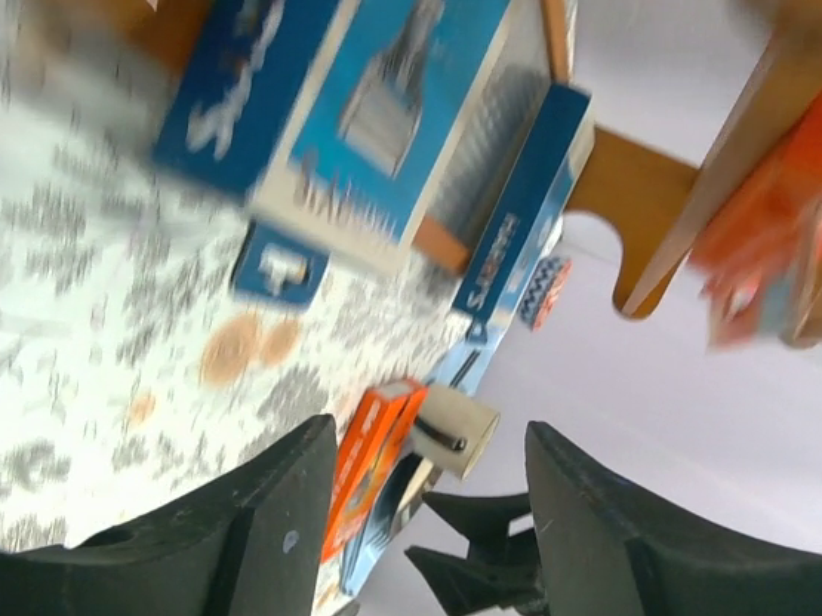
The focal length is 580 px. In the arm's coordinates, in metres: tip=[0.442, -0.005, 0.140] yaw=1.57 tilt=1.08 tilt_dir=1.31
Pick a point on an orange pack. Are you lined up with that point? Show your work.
Orange pack: at (388, 410)
Going straight down, the gripper lands at: (84, 246)
Gap right in the picture ~ 0.096 m
Gap up in the picture ~ -0.313 m
Picture right, in the arm's axes = (cos(yaw), sin(yaw)) = (cos(1.57), sin(1.57)) = (0.001, 1.000)
Picture up, in the arm's axes = (-sin(yaw), cos(yaw)) = (-1.000, 0.001)
Move = gap right * picture right + gap up * picture up = 0.096 * (0.001, 1.000) + (-0.313) * (-1.000, 0.001) = (0.313, 0.096) m
Target = tip + move = (0.442, -0.005) + (0.313, 0.096) = (0.755, 0.091) m
Length of the move = sqrt(0.313**2 + 0.096**2) = 0.327 m
Lined up (within 0.02 m)? 0.327 >= 0.02, so no
